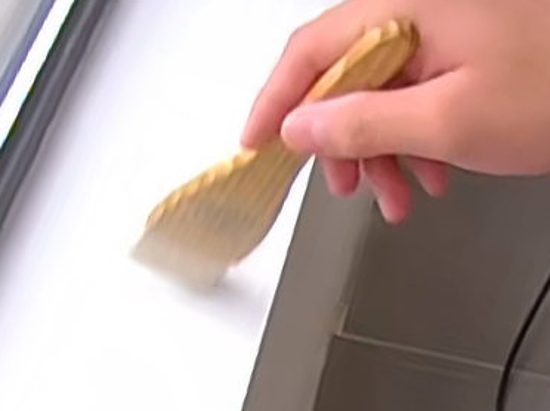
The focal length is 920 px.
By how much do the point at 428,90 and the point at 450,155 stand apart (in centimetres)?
2.3

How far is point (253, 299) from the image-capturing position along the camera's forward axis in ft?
1.435

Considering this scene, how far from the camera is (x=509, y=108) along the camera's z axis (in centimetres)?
28.4

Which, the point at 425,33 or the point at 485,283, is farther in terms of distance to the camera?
the point at 485,283

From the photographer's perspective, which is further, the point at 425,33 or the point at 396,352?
the point at 396,352

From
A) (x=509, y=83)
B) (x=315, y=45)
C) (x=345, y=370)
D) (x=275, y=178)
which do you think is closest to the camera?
(x=509, y=83)

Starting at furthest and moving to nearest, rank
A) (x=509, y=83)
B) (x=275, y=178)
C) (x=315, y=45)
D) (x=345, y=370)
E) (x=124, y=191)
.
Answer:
(x=345, y=370) → (x=124, y=191) → (x=275, y=178) → (x=315, y=45) → (x=509, y=83)

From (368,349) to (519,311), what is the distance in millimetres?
117

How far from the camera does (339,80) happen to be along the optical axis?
0.309 metres

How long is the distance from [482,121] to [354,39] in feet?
0.171

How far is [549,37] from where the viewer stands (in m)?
0.284

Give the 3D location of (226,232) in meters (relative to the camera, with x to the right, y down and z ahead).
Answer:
(-0.021, 0.012, 0.402)

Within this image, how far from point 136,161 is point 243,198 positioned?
156mm

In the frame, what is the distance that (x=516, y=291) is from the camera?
68.0 centimetres

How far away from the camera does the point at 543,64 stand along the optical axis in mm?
283

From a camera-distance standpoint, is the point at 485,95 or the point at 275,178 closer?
the point at 485,95

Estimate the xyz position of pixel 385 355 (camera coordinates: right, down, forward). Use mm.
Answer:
(83, 113, 688)

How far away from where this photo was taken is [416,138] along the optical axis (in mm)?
295

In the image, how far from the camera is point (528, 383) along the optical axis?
674 millimetres

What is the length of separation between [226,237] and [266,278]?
3.9 centimetres

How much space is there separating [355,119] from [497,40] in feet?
0.169

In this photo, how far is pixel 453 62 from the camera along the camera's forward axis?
0.290 metres

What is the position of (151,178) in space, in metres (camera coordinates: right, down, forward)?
(-0.068, -0.015, 0.510)
